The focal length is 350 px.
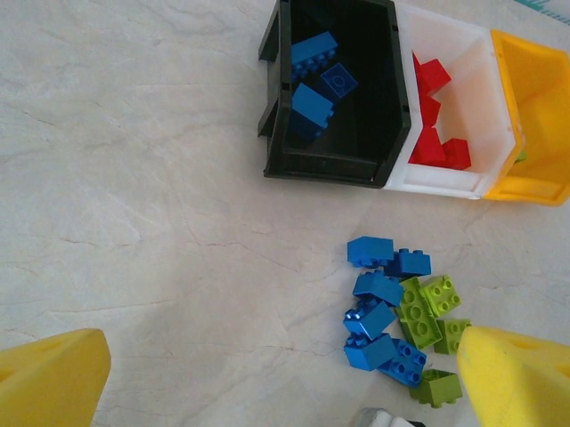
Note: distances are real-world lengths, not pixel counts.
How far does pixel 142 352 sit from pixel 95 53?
0.267 metres

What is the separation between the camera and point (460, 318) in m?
0.359

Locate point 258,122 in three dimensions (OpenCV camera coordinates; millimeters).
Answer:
(-21, -93, 350)

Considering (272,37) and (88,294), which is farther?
(272,37)

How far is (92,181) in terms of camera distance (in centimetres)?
28.7

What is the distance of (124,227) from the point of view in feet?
0.935

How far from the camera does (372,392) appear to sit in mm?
310

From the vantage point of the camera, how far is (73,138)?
0.292 metres

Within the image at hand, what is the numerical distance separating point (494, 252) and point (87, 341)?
42.9 cm

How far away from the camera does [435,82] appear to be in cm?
39.3

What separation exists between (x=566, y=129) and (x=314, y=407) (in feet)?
1.360

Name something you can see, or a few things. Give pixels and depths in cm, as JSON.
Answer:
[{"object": "black bin", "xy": [325, 170], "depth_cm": 31.7}, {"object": "white bin", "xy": [436, 182], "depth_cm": 35.0}]

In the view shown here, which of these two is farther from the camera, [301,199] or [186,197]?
[301,199]

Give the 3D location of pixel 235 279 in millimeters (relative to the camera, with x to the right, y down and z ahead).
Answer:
(-38, 56, 301)

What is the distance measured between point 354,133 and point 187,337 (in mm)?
261

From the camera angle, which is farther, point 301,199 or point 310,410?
point 301,199

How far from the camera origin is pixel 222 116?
339mm

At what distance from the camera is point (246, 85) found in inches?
14.05
